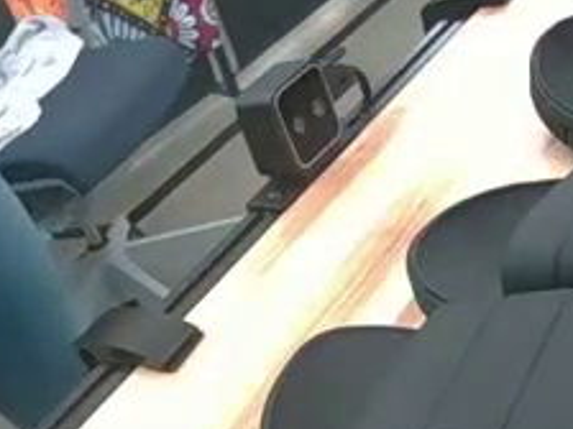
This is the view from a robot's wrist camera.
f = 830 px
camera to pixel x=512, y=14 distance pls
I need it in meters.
0.544 m, roughly.
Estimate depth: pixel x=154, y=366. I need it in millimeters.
The camera is 343 mm from pixel x=154, y=366.
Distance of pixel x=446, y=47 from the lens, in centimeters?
Estimated at 53.1 cm.
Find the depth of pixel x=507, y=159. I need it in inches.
Around 15.9 in.
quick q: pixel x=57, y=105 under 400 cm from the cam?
yes
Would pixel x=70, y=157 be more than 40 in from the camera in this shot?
yes
